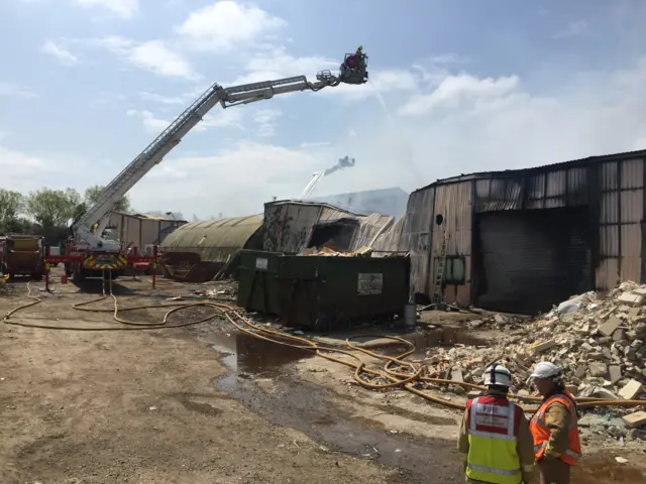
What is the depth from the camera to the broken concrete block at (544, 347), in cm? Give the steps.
Opposite edges: (532, 351), (555, 341)
True size across the line of sight ≈ 40.5 cm
Size in pixels = √((555 - 532)² + (351 - 341)²) = 25 px
Focal length ≈ 490 px
Depth = focal length × true size / size in pixels = 490 × 40.5 / 25 = 793.8 cm
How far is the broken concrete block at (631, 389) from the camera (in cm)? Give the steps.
Opposite edges: (635, 379), (624, 399)
True size across the line of sight ≈ 28.2 cm
Size in pixels = √((635 - 624)² + (399 - 379)²) = 23 px
Depth = focal length × true size / size in pixels = 490 × 28.2 / 23 = 600.8 cm
